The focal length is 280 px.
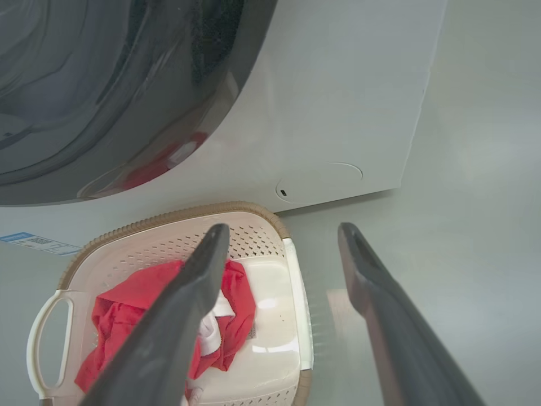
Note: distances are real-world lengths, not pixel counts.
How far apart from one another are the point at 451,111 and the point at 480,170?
0.113 metres

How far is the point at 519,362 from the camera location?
0.254 m

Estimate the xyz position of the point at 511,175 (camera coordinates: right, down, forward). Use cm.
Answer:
(31.9, -3.8, 34.0)

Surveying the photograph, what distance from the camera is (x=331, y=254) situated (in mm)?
388

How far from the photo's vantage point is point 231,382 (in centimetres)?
31.9

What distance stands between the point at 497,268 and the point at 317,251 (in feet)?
0.740

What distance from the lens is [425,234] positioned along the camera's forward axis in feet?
1.158

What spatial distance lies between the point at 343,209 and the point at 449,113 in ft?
0.734

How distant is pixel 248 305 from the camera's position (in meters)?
0.322

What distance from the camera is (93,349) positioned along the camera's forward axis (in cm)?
31.2

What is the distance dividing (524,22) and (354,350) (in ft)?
1.936

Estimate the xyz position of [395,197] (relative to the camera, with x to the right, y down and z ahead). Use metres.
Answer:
(0.182, -0.008, 0.392)

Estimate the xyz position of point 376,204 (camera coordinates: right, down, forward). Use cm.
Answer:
(15.6, 0.3, 39.8)

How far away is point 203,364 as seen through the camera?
0.299 metres

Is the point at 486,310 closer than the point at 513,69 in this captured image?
Yes

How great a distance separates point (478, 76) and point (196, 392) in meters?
0.606

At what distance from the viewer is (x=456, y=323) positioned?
0.967 ft

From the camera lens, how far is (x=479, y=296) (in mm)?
297

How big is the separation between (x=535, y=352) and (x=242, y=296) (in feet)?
1.075

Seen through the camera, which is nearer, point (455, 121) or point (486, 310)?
point (486, 310)
